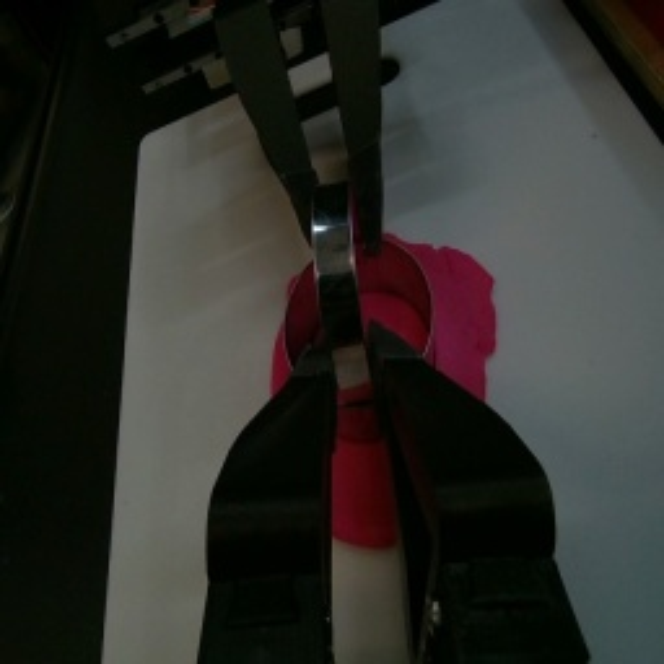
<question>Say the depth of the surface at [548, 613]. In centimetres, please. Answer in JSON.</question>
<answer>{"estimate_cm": 6.5}</answer>
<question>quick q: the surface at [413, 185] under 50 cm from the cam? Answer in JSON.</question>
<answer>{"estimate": true}</answer>
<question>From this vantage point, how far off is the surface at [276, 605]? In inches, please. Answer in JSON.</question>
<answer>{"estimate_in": 2.7}</answer>
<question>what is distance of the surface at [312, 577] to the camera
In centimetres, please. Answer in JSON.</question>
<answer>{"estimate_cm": 7.1}</answer>
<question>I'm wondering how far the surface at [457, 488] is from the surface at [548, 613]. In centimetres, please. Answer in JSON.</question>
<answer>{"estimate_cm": 2.0}</answer>
